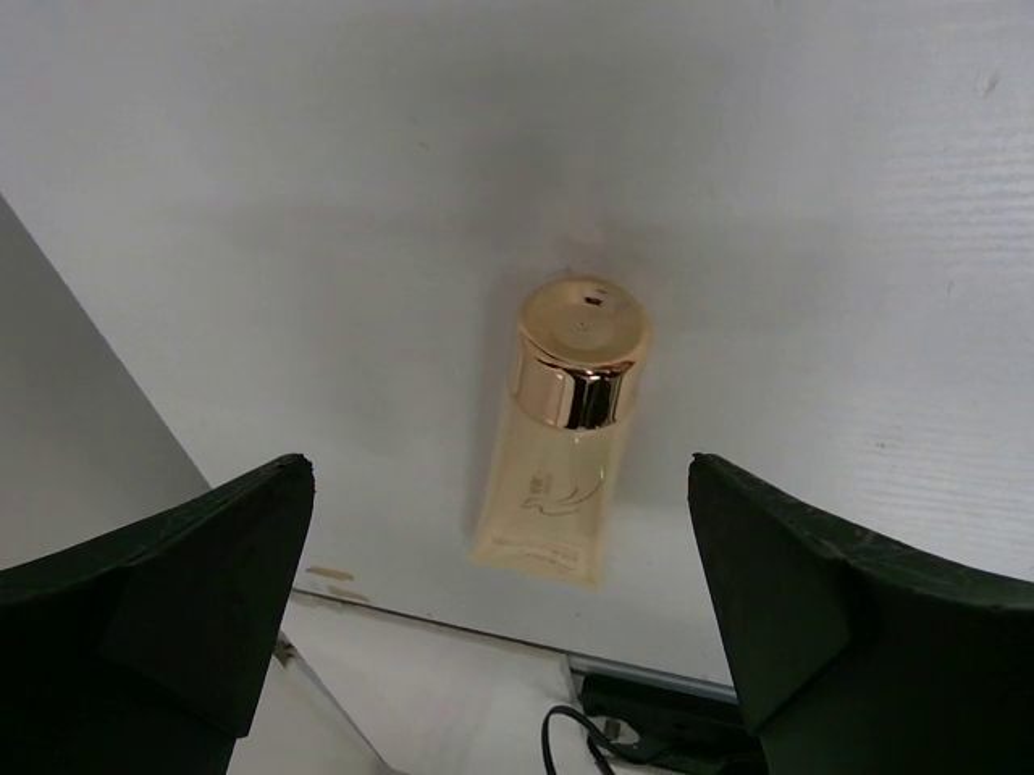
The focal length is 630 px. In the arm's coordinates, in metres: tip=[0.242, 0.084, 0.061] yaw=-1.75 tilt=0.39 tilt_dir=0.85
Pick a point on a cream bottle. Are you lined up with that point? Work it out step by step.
Cream bottle: pixel (584, 331)
Spot straight below the gripper: (522, 416)
Gap right in the picture ~ 0.013 m
Gap up in the picture ~ 0.025 m
Picture right, in the arm's axes = (cos(yaw), sin(yaw)) = (cos(-1.75), sin(-1.75)) = (-0.178, -0.984)
Picture up, in the arm's axes = (-sin(yaw), cos(yaw)) = (0.984, -0.178)
Move = gap right * picture right + gap up * picture up = 0.013 * (-0.178, -0.984) + 0.025 * (0.984, -0.178) = (0.022, -0.017) m
Target = tip + move = (0.242, 0.084) + (0.022, -0.017) = (0.264, 0.067) m
Distance to move = sqrt(0.022**2 + (-0.017)**2) = 0.028 m
Lined up (within 0.02 m)? 0.028 >= 0.02, so no
